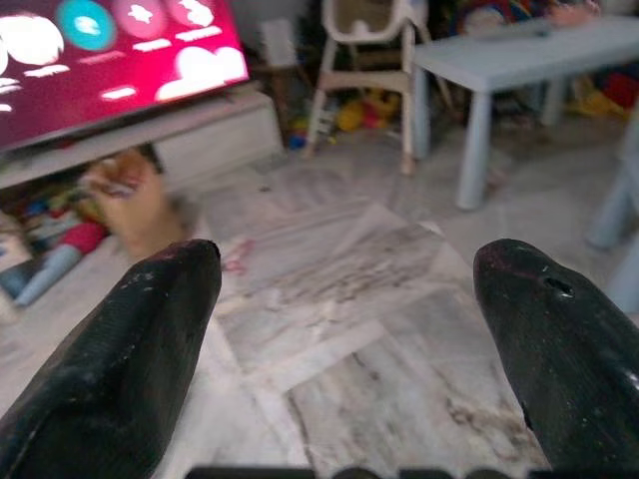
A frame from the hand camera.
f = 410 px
Q: How far off is the spot at (x=313, y=332) from whoever took this picture?
(A) 0.506 m (B) 0.231 m (C) 1.109 m
A: C
Q: How far off is the spot at (x=196, y=446) from whoever took this picture?
(A) 0.910 m (B) 1.976 m (C) 4.289 m (D) 9.308 m
A: A
Q: How far off is the spot at (x=336, y=262) from whoever took this picture?
(A) 0.340 m (B) 1.320 m (C) 0.173 m (D) 0.670 m
A: B
Q: How far off is the spot at (x=218, y=385) from whoever took this picture?
(A) 0.711 m (B) 1.023 m (C) 0.495 m
A: B
Q: How far off is the spot at (x=441, y=285) from whoever took this picture?
(A) 0.679 m (B) 0.392 m (C) 1.178 m (D) 0.226 m
A: C
Q: How far off is the spot at (x=483, y=141) from whoever took this picture?
(A) 0.645 m (B) 1.278 m (C) 5.023 m (D) 2.534 m
A: B
Q: please estimate depth for the spot at (x=617, y=312)
(A) 0.181 m (B) 0.109 m (C) 0.065 m (D) 0.039 m
A: C
Q: Estimate, in the real 3D scene, the distance from the spot at (x=336, y=262) to the spot at (x=196, y=446).
(A) 0.654 m (B) 1.400 m
A: A
